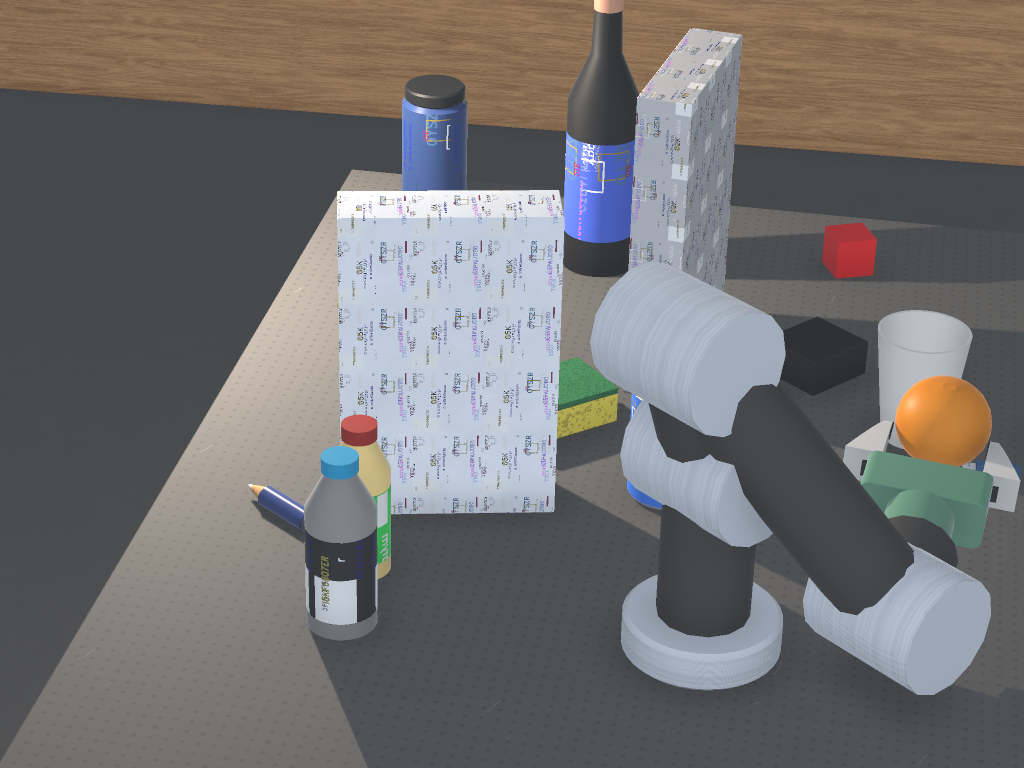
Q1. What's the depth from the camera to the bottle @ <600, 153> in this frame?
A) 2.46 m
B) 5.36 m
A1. A

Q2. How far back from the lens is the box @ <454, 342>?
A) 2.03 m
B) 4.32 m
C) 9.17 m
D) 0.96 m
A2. A

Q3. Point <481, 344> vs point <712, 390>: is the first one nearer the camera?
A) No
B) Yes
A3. A

